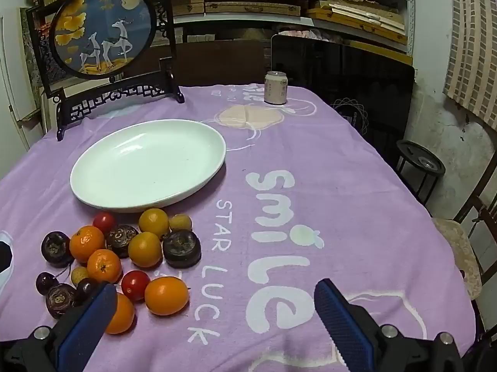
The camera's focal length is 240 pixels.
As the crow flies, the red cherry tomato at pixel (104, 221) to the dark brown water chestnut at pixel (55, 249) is 7.4 centimeters.
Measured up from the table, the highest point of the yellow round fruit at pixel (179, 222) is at 2.1 centimeters.
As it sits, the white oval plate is 3.5 centimeters tall.
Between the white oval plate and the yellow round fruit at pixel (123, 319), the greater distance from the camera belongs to the white oval plate.
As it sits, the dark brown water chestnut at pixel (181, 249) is 2.1 centimeters tall.
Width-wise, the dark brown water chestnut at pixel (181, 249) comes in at 3.9 centimeters.
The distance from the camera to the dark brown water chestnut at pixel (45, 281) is 19.9 centimeters.
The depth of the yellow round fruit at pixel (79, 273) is 21.5 centimeters.
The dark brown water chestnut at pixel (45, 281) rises 3.2 centimeters from the table.
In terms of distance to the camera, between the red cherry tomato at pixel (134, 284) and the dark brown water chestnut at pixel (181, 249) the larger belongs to the dark brown water chestnut.
